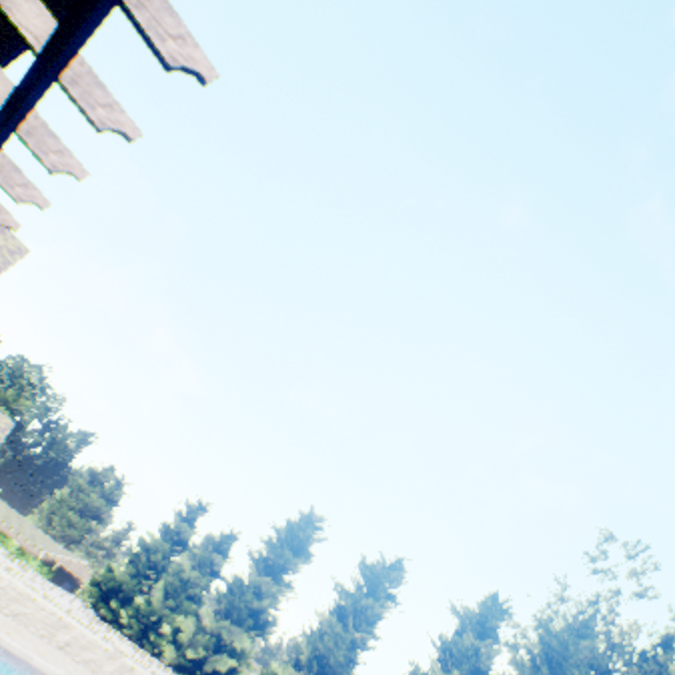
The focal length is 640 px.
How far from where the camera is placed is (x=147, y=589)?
4963cm

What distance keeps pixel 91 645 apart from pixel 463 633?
16.1m

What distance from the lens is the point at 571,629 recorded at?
24.8 metres

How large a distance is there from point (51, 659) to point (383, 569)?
66.2 ft

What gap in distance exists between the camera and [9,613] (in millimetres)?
18404

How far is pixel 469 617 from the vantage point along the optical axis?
28.6 meters

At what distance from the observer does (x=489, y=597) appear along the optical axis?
2824 cm

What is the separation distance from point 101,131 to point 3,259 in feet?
97.7

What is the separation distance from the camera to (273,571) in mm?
40433

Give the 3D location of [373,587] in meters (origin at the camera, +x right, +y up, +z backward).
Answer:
(2.13, -13.57, -33.01)

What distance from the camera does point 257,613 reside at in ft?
128

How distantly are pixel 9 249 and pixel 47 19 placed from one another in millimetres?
30748

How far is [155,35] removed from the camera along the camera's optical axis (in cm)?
263

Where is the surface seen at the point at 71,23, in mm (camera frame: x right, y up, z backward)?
(-880, 1059, -2573)

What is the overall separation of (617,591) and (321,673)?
56.8 feet

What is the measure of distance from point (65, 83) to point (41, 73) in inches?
11.8

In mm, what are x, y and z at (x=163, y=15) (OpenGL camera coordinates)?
(-591, 1145, -2652)

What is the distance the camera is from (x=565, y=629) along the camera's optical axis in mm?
24993
